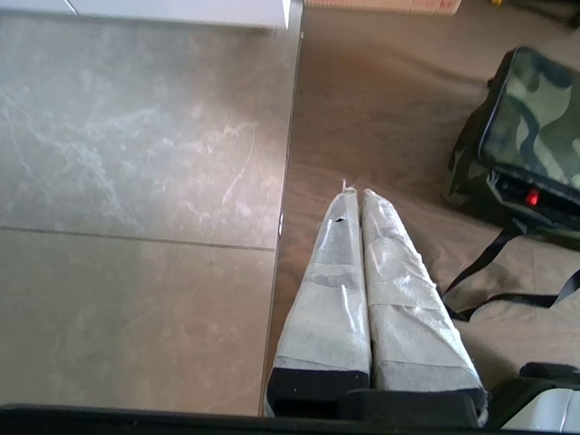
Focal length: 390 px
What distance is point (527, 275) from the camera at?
61.9 cm
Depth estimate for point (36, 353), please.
64.9 cm
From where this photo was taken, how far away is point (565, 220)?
50.1 cm
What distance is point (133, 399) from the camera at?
61.2 cm
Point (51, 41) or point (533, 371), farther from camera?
Point (51, 41)
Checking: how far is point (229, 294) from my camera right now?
64.3 cm
